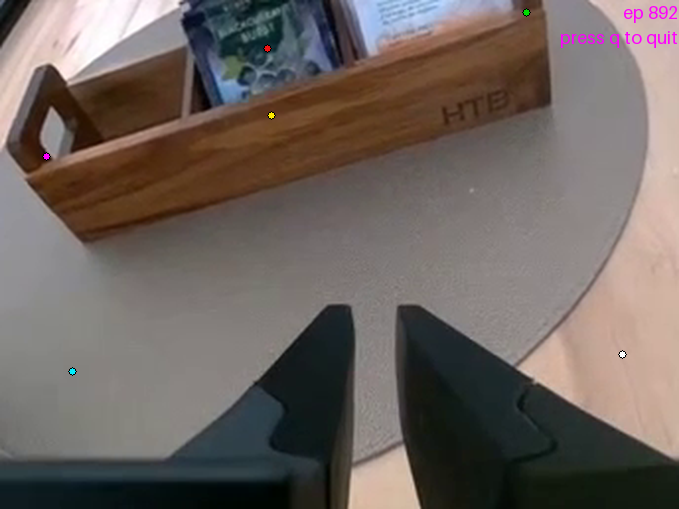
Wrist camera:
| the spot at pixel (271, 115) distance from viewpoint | 10.9 in |
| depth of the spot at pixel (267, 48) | 11.7 in |
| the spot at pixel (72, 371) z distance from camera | 10.7 in |
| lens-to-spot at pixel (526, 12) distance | 10.1 in |
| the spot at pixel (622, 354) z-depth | 8.3 in |
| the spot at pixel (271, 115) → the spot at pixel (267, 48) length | 1.7 in |
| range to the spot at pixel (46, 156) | 11.7 in |
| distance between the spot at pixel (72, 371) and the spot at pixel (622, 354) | 8.5 in |
